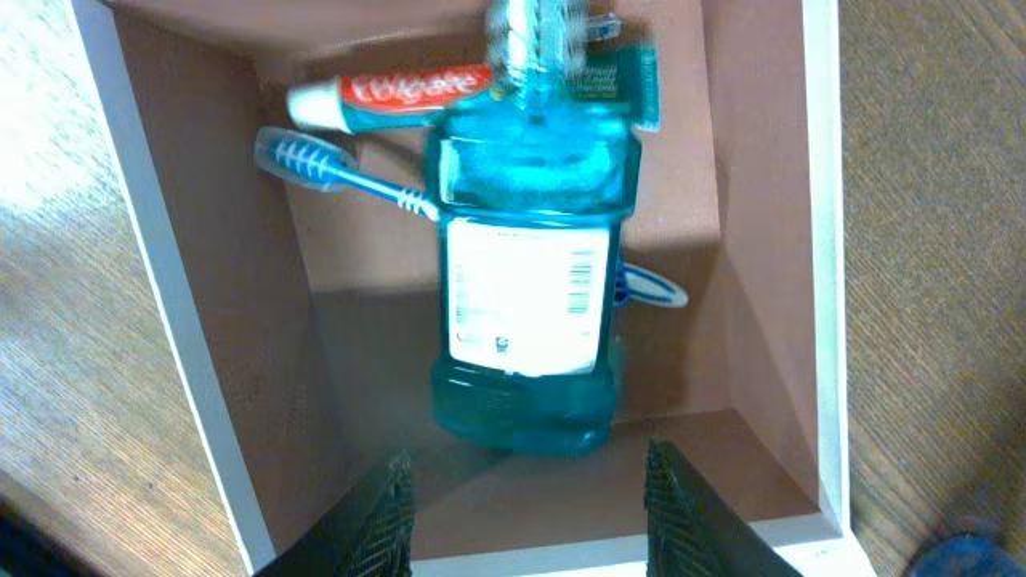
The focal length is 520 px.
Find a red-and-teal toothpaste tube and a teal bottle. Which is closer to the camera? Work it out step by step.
Red-and-teal toothpaste tube: at (369, 103), depth ≈ 19.3 cm
Teal bottle: at (533, 161), depth ≈ 17.0 cm
Comparison: 17.0 < 19.3
Closer: teal bottle
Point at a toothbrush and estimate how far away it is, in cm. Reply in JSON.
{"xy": [294, 154], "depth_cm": 20.9}
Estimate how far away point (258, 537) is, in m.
0.171
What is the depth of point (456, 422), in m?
0.203
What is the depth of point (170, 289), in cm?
15.5
